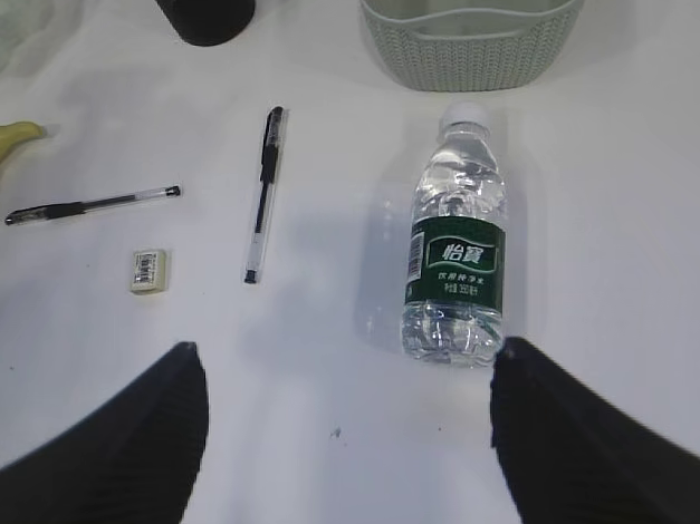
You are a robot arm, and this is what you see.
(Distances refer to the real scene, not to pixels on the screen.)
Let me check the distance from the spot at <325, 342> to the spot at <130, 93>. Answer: about 0.298 m
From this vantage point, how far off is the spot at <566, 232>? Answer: about 0.373 m
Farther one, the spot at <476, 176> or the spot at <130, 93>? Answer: the spot at <130, 93>
